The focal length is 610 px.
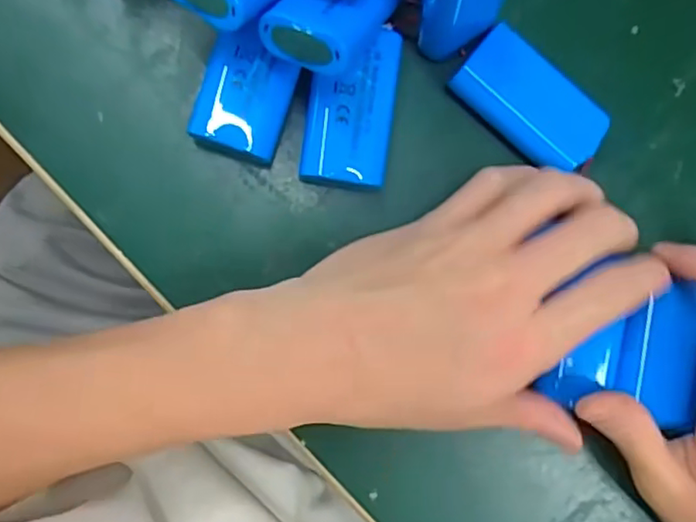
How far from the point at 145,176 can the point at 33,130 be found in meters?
0.05

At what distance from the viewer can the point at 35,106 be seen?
0.26 metres

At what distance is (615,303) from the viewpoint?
0.23 m

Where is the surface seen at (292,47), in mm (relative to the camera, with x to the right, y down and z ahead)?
(-21, -80, 229)

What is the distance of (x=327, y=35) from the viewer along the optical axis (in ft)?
0.73

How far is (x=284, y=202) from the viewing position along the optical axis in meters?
0.28

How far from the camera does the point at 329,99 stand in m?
0.26

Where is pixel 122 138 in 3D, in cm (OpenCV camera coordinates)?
(-10.0, -5.4, 27.1)

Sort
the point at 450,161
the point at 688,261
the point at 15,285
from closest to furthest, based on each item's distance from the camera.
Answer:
1. the point at 688,261
2. the point at 450,161
3. the point at 15,285

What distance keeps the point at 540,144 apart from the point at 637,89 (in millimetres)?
65

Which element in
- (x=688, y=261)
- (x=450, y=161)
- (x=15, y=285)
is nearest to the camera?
(x=688, y=261)

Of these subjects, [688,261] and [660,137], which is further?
[660,137]

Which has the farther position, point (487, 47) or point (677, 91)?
point (677, 91)

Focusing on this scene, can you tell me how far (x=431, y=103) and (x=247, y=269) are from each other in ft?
0.37

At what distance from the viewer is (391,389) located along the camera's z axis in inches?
8.87

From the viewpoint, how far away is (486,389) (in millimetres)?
235

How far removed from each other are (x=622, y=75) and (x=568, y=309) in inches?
5.04

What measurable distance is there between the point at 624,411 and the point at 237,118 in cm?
19.9

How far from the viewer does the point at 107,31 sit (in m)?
0.27

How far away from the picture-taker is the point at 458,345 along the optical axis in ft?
0.75

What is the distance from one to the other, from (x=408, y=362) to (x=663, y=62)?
19.6 centimetres

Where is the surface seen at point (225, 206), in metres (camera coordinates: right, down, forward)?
(-0.056, -0.025, 0.278)

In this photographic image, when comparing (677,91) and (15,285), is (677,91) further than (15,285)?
No
